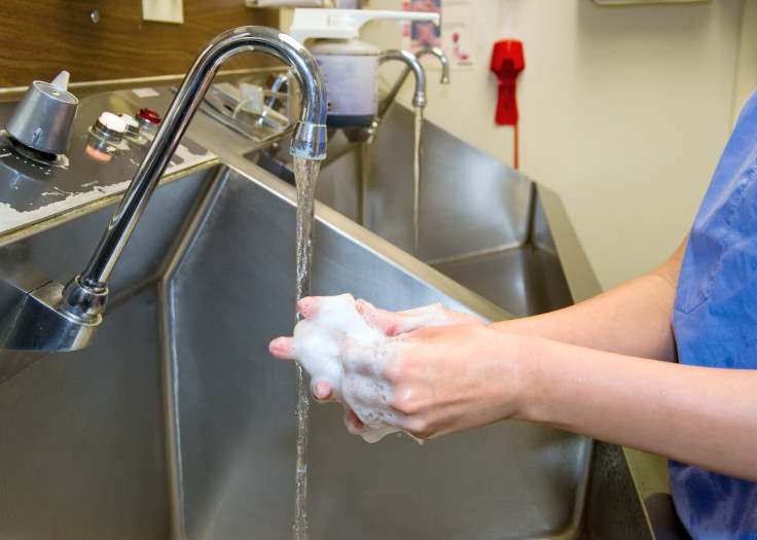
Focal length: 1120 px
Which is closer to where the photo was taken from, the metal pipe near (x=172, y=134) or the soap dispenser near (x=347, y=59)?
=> The metal pipe.
